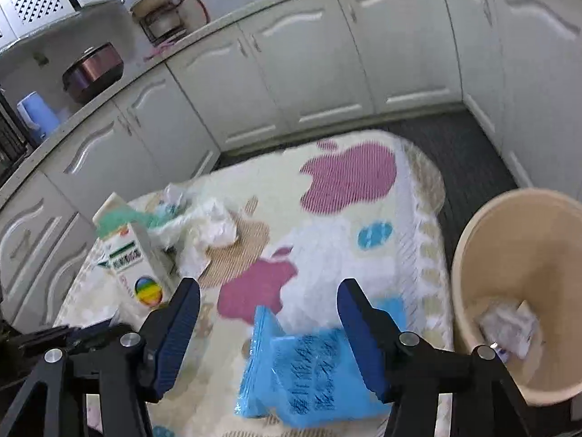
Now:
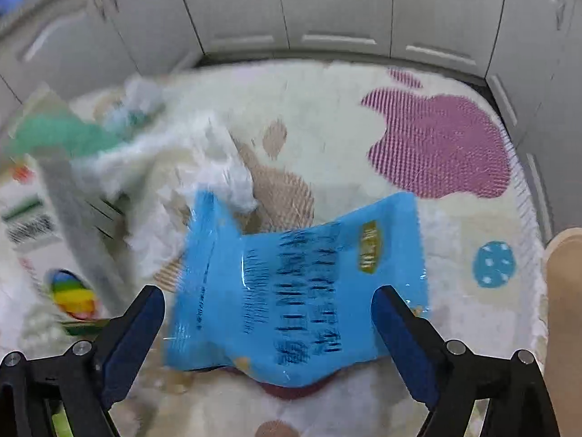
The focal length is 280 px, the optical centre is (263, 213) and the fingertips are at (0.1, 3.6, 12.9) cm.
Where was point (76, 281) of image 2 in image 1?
[151, 282]
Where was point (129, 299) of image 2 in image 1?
[175, 289]
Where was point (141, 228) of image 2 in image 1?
[184, 263]
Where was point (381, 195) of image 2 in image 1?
[306, 219]
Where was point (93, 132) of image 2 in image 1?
[150, 218]
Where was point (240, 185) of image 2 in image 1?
[229, 230]
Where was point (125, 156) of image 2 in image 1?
[172, 224]
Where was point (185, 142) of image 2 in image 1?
[202, 215]
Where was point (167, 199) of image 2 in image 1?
[196, 244]
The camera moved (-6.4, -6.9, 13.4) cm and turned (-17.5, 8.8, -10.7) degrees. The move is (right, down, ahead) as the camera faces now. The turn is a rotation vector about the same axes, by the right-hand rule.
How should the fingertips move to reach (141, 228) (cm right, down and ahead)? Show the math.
Match in image 1: (184, 263)
Lens distortion: small
With the camera's turn undone = (184, 263) rotated by (17.5, -8.8, 10.7) degrees = (135, 157)
Parallax in y = 157 - 228 = -71 px
Pixels from centre = 157 - 213 = -56 px
Depth = (focal length · move down - pixels from centre · move ahead) / parallax = (280 · (-6.9) - (-56) · 13.4) / (-71) = (-1932 - (-750.4)) / (-71) = -1181.6 / (-71) = 16.6 cm
Right of the camera ≈ -7.8 cm
Down from the camera ≈ 0.9 cm
From the fingertips = (right, down, depth) - fingertips = (-7.8, 0.9, 16.6) - (0.1, 3.6, 12.9) = (-7.9, -2.7, 3.7) cm
Would closing now pinch that exact spot? no
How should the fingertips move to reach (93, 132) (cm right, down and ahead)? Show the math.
Match in image 1: (150, 218)
Lens distortion: too large to triangulate
Depth ≈ 17.5 cm
Right of the camera ≈ -12.8 cm
Down from the camera ≈ -6.1 cm
From the fingertips = (right, down, depth) - fingertips = (-12.8, -6.1, 17.5) - (0.1, 3.6, 12.9) = (-12.9, -9.7, 4.6) cm
Would closing now pinch that exact spot? no
